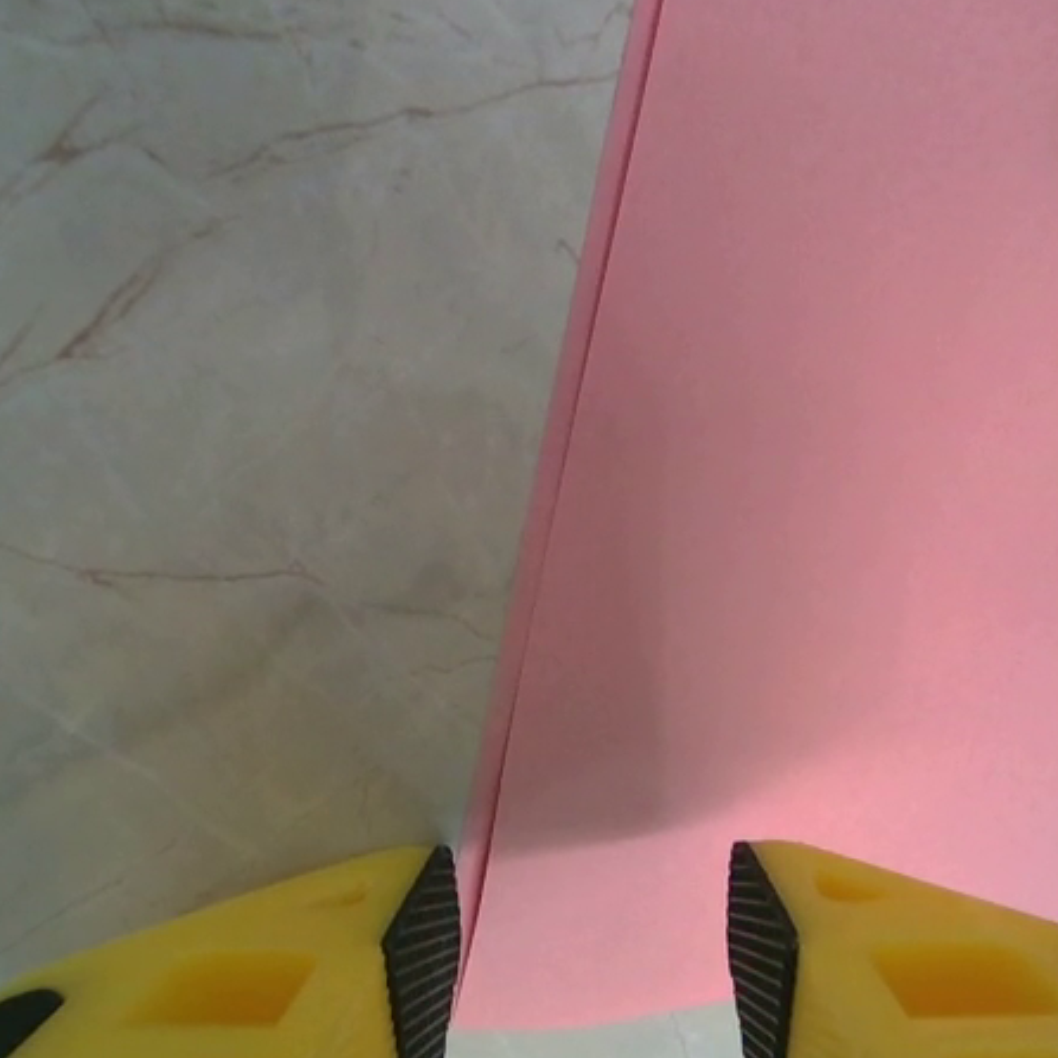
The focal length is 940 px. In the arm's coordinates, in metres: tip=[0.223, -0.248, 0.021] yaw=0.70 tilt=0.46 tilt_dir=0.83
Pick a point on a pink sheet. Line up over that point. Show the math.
Pink sheet: at (897, 425)
Going straight down, the gripper lands at: (566, 852)
Error right in the picture ≈ 0.035 m
Error up in the picture ≈ 0.042 m
Picture right, in the arm's axes = (cos(yaw), sin(yaw)) = (cos(0.70), sin(0.70)) = (0.765, 0.644)
Picture up, in the arm's axes = (-sin(yaw), cos(yaw)) = (-0.644, 0.765)
Move = error right × picture right + error up × picture up = 0.035 × (0.765, 0.644) + 0.042 × (-0.644, 0.765) = (0.000, 0.055) m
Goal = tip + move = (0.223, -0.248) + (0.000, 0.055) = (0.223, -0.193) m
Length of the move = √(0.000² + 0.055²) = 0.055 m
Lined up before moving (within 0.02 m)? 0.055 ≥ 0.02, so no
